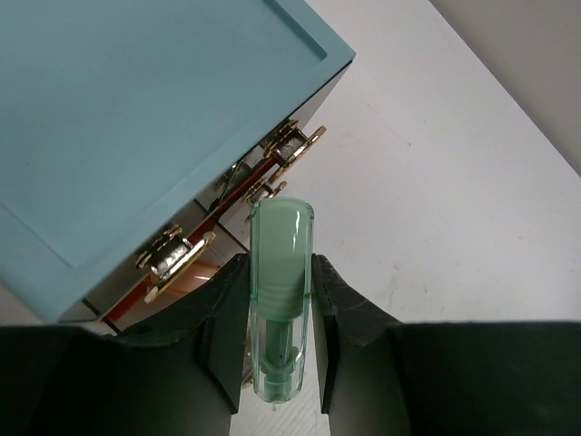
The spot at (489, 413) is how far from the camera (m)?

0.029 m.

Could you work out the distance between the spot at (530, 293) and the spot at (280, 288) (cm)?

34.0 cm.

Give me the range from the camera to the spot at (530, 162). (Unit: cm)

41.2 cm.

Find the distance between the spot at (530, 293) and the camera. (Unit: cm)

36.1 cm.

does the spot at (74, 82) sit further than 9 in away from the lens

No.

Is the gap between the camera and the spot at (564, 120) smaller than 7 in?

No.

